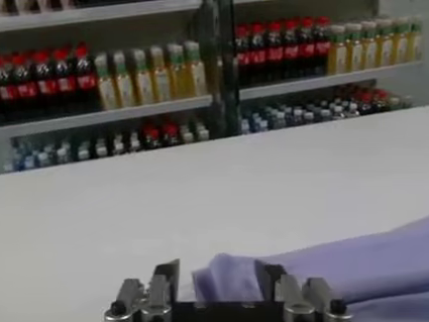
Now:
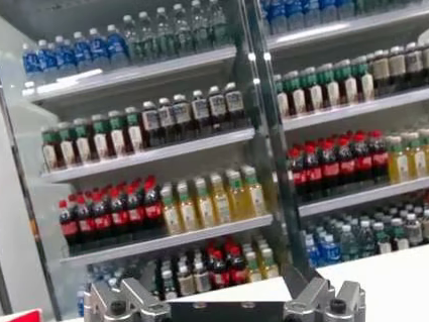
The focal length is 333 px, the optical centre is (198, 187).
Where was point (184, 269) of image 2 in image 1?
[119, 146]
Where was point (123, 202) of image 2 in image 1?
[51, 69]
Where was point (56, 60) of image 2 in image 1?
out of view
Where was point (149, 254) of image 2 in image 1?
[82, 130]
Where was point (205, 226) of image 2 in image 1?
[143, 103]
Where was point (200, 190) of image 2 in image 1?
[139, 62]
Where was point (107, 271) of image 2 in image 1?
[35, 146]
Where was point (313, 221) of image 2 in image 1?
[250, 107]
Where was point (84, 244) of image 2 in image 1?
[7, 114]
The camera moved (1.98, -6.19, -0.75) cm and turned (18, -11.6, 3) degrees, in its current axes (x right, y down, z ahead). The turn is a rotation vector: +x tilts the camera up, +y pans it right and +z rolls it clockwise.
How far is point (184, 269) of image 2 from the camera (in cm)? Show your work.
Same point in image 1: (119, 146)
Lens distortion: small
With the camera's turn undone = (119, 146) rotated by (-18, 11.6, -3) degrees = (189, 254)
Shift in y = 254 - 269 = -15 px
Pixels from centre = 254 - 187 = 67 px
Depth = (focal length * move down - pixels from centre * move ahead) / shift = (333 * (-6.19) - 67 * (-0.75)) / (-15) = (-2061.27 - (-50.25)) / (-15) = -2011.02 / (-15) = 134.1 cm
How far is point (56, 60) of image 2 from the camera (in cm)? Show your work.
Same point in image 1: out of view, so can't triangulate
Depth ≈ 137.1 cm
